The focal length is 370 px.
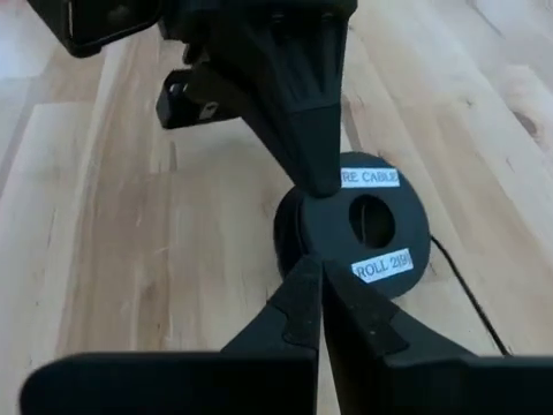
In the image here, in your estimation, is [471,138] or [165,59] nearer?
[471,138]

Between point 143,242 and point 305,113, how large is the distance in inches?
4.80

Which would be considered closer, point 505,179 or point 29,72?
point 505,179

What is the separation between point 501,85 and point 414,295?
208mm

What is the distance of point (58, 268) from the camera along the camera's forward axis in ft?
0.656

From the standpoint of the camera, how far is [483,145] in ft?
0.832

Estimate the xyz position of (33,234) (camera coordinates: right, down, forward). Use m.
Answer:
(-0.136, 0.015, 0.212)

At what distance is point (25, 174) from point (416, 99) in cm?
27.7

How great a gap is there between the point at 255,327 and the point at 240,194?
6.61 inches

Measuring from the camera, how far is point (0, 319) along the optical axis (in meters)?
0.184

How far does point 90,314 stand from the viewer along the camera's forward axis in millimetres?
185

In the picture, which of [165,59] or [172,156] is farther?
[165,59]

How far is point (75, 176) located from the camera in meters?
0.237

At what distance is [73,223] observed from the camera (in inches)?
8.53

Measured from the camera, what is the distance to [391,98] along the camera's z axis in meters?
0.283

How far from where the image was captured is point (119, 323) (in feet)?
0.598

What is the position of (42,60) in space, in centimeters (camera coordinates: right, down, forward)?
(-19.4, -12.1, 31.1)
